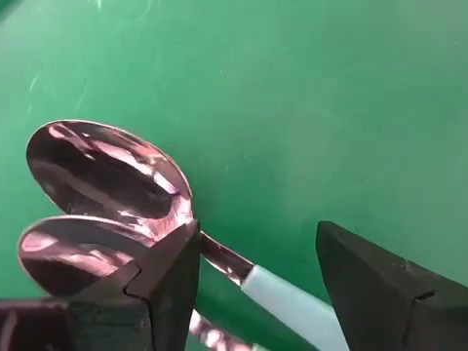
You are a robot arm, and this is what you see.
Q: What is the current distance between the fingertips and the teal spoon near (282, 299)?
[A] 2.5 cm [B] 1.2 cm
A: A
